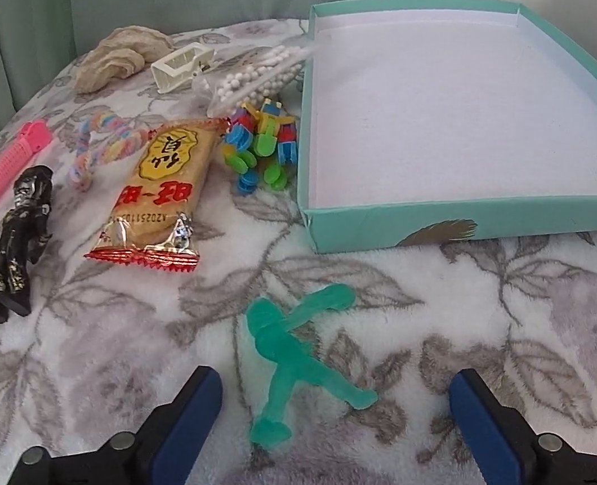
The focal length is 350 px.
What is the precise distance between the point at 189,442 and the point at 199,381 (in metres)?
0.021

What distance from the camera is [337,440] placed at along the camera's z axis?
100mm

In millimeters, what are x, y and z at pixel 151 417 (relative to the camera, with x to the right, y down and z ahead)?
(-41, 46, 79)

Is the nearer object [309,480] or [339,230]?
[309,480]

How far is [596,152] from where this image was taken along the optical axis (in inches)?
6.07

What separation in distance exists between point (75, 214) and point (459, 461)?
22.9cm

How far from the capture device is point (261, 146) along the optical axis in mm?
160

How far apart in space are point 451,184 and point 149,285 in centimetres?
15.0

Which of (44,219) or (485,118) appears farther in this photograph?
(485,118)

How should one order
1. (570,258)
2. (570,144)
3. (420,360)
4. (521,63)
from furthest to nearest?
(521,63), (570,144), (570,258), (420,360)

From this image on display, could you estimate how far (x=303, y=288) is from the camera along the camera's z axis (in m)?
0.138

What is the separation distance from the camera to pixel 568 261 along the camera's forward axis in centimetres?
13.7

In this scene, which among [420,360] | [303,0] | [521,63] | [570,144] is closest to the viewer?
[420,360]

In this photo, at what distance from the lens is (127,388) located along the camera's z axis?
0.375ft

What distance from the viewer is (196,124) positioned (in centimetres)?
18.0

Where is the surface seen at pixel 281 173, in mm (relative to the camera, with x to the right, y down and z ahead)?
(-9, -35, 172)

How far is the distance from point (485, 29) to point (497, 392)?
0.343 metres

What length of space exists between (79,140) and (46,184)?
1.46 inches

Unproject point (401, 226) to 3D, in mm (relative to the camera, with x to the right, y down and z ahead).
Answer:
(40, -7, 131)

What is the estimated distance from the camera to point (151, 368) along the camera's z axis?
0.120 meters

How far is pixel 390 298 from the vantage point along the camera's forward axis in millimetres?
132

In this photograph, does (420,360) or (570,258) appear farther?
(570,258)

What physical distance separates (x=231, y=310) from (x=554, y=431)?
0.137m
